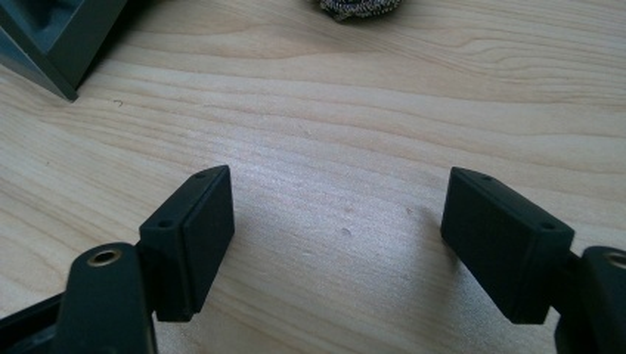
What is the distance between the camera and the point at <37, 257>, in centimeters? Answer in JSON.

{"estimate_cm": 10}

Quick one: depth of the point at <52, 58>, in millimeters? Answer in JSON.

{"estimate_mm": 118}

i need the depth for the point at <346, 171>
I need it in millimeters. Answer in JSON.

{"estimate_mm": 116}

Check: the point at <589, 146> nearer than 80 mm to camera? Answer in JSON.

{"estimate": false}

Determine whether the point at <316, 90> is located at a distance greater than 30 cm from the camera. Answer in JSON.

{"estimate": false}

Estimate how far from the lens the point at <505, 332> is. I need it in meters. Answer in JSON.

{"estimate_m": 0.09}

